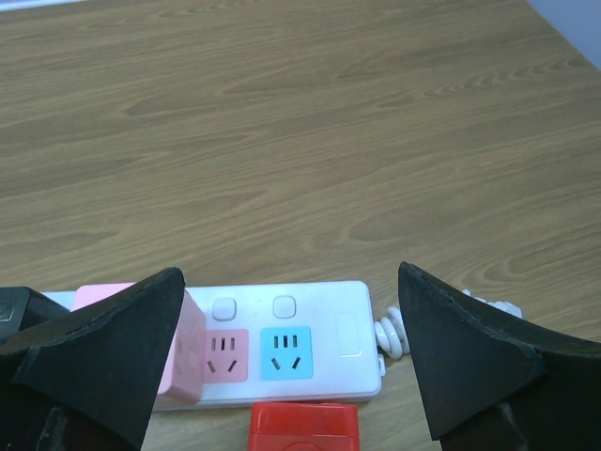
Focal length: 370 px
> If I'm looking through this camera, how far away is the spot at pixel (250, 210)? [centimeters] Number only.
33.5
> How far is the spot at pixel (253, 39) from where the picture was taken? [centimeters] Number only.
46.2
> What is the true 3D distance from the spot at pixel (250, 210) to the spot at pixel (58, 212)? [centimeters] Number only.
17.3
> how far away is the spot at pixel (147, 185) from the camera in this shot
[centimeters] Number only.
34.8
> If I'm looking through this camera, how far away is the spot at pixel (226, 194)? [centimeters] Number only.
34.4
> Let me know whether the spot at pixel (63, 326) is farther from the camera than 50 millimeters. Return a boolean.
true
